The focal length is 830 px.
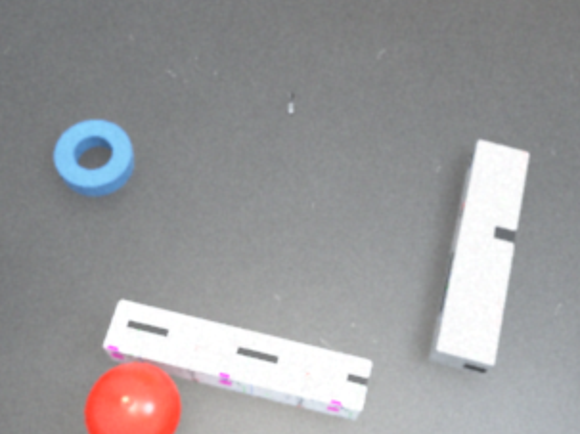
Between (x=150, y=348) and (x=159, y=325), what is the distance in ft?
0.058

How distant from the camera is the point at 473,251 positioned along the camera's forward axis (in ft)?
2.157

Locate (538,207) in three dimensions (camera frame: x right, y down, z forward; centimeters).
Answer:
(21.7, -0.8, 71.5)

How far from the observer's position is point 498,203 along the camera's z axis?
0.674 m

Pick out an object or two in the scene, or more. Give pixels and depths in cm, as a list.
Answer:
- box (238, 360): 61.1 cm

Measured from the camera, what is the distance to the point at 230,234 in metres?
0.696

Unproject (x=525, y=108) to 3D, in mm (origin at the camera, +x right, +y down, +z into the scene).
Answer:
(218, -101, 753)

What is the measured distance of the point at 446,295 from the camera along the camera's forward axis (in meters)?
0.649

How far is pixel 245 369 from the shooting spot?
0.608 m

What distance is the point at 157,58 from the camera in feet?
2.492

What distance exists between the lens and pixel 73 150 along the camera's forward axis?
2.295ft

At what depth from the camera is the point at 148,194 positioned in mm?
707
